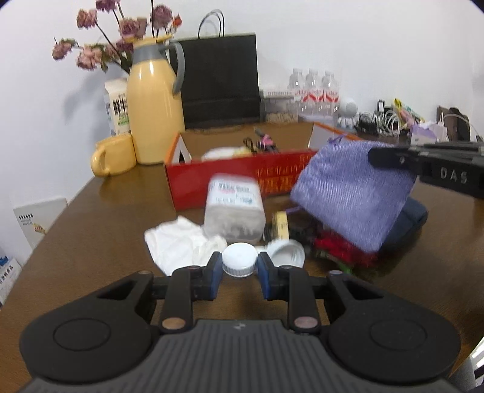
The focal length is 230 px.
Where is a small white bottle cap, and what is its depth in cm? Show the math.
Location: (239, 262)
Endpoints: (240, 242), (240, 277)
Span in the image = 277 − 242 = 35 px
Physical span ≈ 2.3 cm
Distance from the camera = focal length × physical span / span in the image = 230 × 2.3 / 35 = 15.1 cm
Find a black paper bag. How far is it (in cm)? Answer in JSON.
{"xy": [222, 80], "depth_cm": 58.0}
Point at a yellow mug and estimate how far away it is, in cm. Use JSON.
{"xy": [113, 156], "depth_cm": 45.7}
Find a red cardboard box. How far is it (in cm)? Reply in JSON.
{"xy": [189, 185], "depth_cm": 29.2}
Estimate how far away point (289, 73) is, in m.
0.689
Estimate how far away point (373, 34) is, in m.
0.622
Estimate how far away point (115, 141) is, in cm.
49.3
